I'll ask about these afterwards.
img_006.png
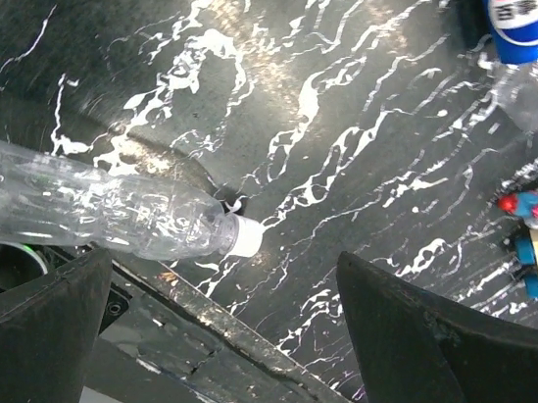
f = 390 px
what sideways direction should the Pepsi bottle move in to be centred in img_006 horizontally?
Left
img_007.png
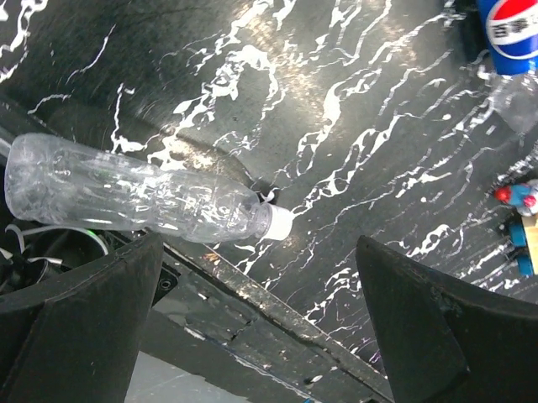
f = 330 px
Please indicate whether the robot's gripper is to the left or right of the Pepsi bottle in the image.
Left
